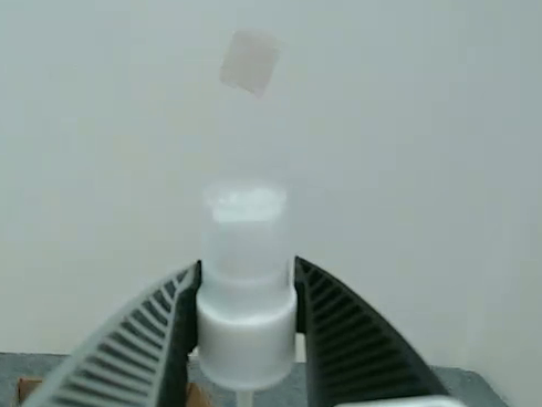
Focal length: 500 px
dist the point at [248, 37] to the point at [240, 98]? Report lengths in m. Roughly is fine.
roughly 0.07 m

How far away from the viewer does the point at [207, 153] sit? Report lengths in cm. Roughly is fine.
roughly 55 cm

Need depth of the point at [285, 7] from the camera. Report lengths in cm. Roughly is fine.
roughly 53 cm

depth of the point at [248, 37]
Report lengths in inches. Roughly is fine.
roughly 21 in

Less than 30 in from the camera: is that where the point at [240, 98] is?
yep

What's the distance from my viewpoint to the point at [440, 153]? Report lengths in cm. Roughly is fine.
roughly 70 cm

